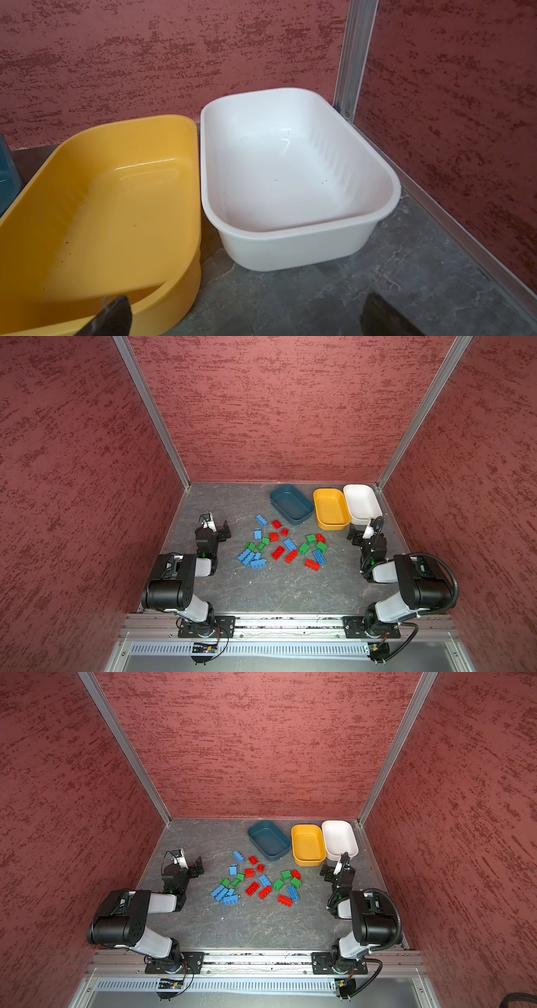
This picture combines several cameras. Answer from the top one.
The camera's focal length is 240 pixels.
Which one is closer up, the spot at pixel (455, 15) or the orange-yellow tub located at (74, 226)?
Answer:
The orange-yellow tub located at (74, 226) sits closer.
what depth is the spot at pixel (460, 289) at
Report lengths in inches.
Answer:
I'd say 8.1 in.
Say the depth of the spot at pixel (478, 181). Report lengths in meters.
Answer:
0.292 m or so.
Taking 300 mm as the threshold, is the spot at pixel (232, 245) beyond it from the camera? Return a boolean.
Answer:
false
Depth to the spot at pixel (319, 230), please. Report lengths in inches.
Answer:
It's roughly 6.5 in from the lens.
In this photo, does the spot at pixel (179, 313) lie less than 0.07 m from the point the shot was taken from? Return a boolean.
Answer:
false
